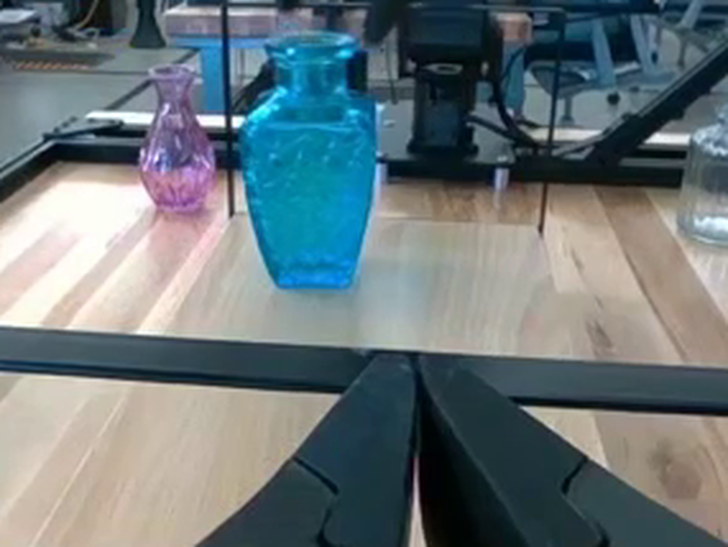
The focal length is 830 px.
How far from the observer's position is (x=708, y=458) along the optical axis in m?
0.393

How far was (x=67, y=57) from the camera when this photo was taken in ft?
16.820

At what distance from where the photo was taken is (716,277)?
0.573 metres

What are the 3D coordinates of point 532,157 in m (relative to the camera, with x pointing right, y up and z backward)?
(0.150, 0.105, -0.743)

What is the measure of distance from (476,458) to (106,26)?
601.1 cm

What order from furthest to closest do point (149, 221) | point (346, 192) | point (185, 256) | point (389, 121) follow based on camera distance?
point (389, 121) > point (149, 221) > point (185, 256) > point (346, 192)

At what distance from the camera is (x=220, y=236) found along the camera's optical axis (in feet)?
2.056

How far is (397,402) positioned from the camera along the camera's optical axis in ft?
0.288

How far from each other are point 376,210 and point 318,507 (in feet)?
2.022

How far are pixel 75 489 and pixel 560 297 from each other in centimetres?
32.0

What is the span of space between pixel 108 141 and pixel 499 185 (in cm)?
37.1

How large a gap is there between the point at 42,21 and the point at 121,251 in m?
5.589

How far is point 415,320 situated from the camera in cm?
51.3

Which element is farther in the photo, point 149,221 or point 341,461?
point 149,221

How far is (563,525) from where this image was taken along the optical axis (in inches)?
2.50

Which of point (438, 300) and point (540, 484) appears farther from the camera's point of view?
point (438, 300)

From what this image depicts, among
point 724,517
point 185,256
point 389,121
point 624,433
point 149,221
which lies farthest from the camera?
point 389,121

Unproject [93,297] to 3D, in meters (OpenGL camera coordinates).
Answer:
(-0.175, -0.015, -0.530)

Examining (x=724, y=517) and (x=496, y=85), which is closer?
(x=724, y=517)

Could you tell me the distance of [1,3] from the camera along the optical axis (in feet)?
18.163

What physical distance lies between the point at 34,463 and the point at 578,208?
1.554 feet

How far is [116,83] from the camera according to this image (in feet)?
15.108

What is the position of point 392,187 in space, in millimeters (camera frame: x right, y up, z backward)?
(24, 76, -731)
